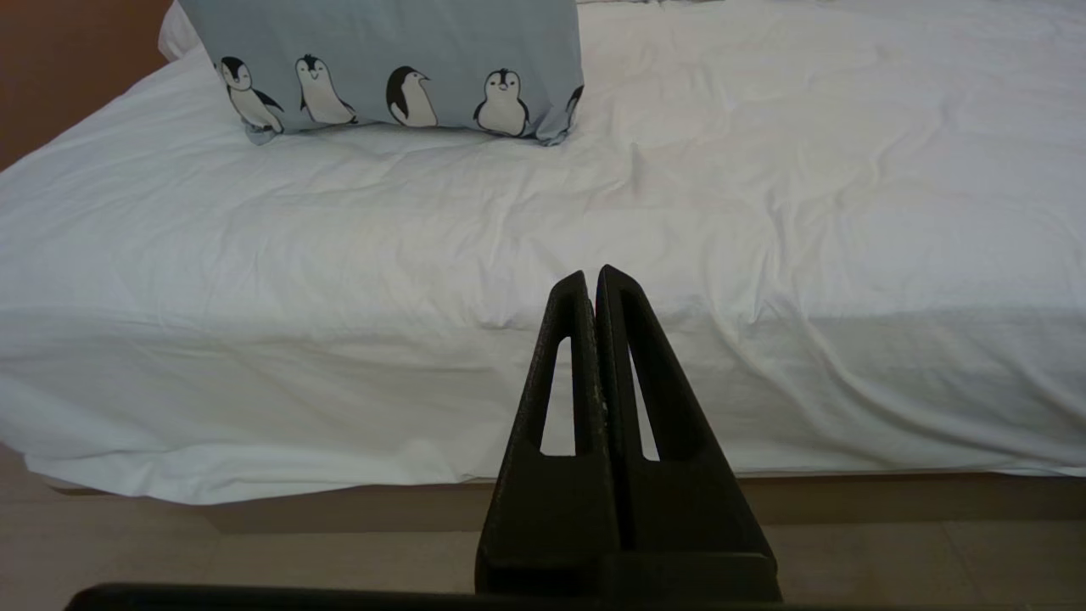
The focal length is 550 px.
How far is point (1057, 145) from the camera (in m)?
0.700
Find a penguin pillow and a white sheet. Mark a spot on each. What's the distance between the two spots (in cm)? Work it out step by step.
Penguin pillow: pixel (326, 62), depth ≈ 66.0 cm
White sheet: pixel (273, 298), depth ≈ 55.2 cm
Gap in the image plane ≈ 28.7 cm
Depth gap = 66.0 - 55.2 = 10.8 cm
Total distance = √(gap in the image plane² + depth gap²) = √(28.7² + 10.8²) = 30.7 cm
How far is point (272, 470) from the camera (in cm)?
67.1
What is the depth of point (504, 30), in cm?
60.5
